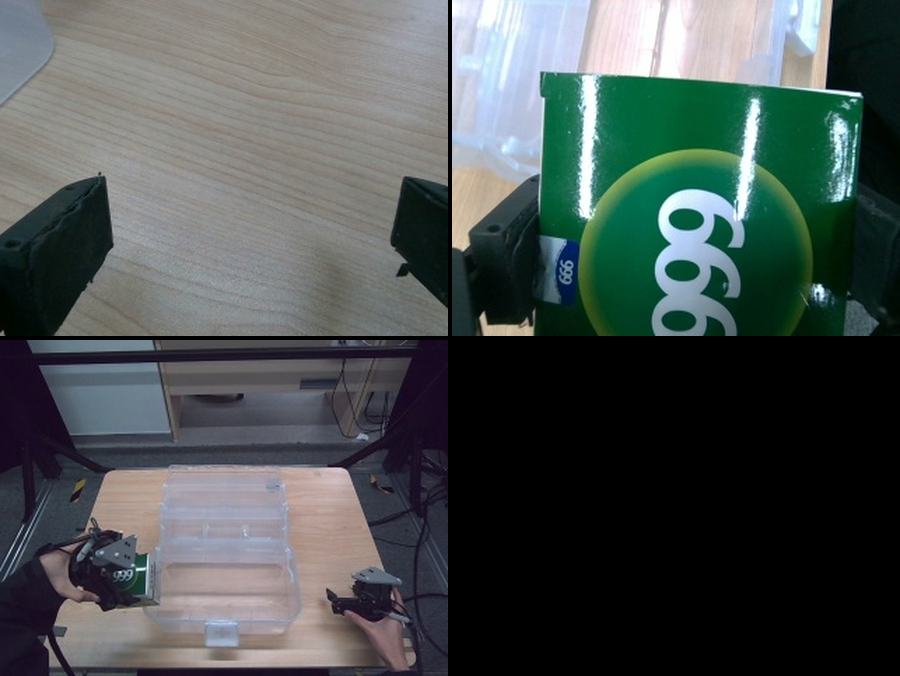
Operator: Is the surface at (640,52) set back farther from the camera than the green box located at (693,224)? Format: JSON
Robot: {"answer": true}
Operator: What's the depth to the surface at (476,219)? Measure in mm. Format: JSON
Robot: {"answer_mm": 292}
Operator: Can you tell if the surface at (801,173) is closer to the camera than the surface at (844,86)? Format: JSON
Robot: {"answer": true}
